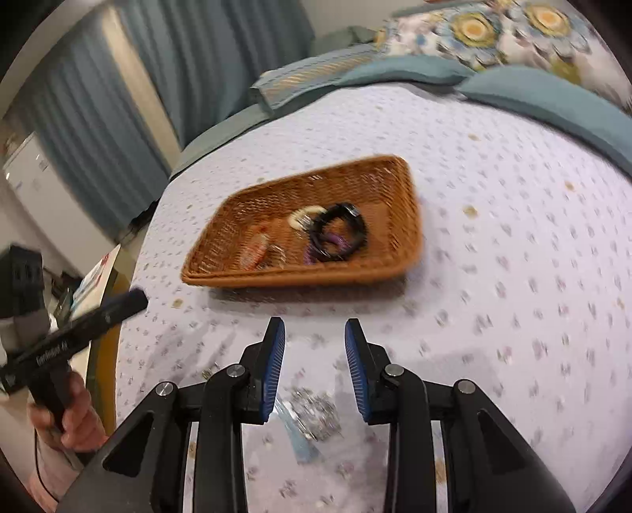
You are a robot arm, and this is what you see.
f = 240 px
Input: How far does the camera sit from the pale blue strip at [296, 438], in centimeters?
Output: Its depth is about 16.4 centimeters.
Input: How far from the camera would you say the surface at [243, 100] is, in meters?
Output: Around 1.824 meters.
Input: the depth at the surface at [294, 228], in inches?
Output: It's 12.6 inches away.
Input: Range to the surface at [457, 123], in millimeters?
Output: Roughly 415 millimeters from the viewpoint.
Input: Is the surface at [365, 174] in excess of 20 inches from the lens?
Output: no
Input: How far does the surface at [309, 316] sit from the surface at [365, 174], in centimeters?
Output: Just about 19.8 centimeters.
